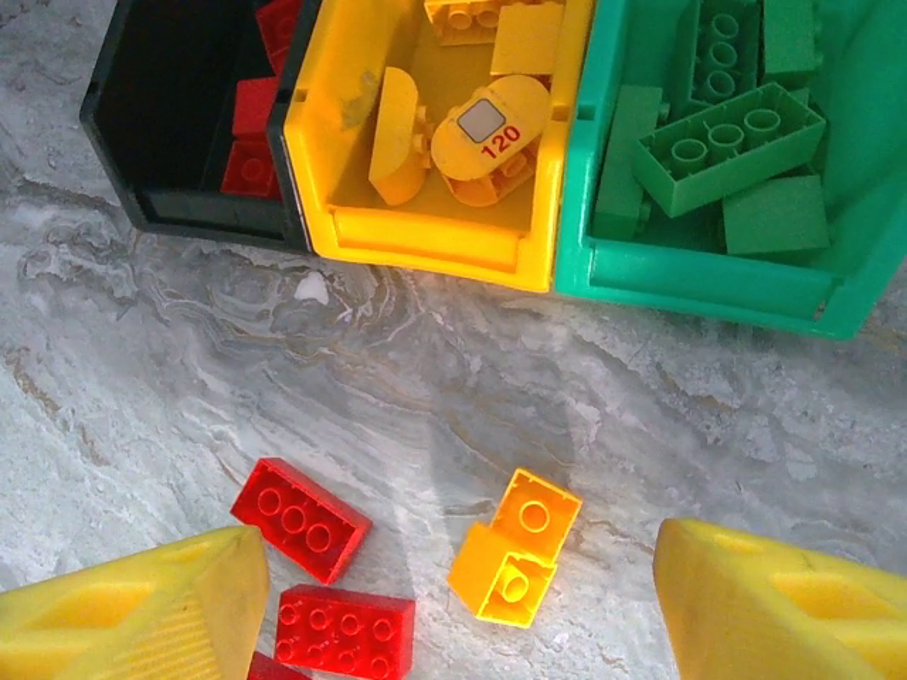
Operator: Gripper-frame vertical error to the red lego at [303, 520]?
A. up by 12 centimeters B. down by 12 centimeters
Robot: B
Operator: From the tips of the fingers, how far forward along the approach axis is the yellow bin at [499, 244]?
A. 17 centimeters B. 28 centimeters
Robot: A
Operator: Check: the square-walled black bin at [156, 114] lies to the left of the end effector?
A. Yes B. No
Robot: A
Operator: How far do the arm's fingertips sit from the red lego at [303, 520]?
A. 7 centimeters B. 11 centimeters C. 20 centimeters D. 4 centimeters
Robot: C
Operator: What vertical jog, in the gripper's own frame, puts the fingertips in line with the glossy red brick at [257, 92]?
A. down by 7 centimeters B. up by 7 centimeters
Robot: B
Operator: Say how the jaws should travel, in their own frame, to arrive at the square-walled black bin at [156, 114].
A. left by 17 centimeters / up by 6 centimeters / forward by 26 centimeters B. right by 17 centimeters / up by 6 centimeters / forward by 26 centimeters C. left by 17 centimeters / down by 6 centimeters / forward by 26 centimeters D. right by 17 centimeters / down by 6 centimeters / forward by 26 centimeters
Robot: A
